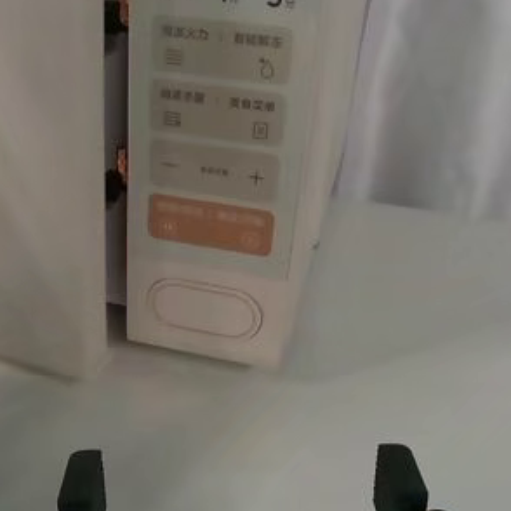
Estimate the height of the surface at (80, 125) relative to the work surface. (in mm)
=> It's 138 mm up.
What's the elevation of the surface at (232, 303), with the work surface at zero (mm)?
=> Its height is 48 mm.
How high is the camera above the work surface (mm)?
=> It's 231 mm up.
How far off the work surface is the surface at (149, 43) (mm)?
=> Its height is 166 mm.
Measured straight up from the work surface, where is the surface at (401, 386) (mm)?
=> It's 0 mm up.
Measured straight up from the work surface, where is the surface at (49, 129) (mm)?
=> It's 134 mm up.
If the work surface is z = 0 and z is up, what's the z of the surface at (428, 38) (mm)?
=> Its height is 117 mm.
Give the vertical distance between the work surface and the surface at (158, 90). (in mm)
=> Its height is 147 mm.
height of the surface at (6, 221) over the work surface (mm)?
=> It's 87 mm up.
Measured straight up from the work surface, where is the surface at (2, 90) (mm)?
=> It's 148 mm up.
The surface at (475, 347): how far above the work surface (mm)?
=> It's 0 mm up.
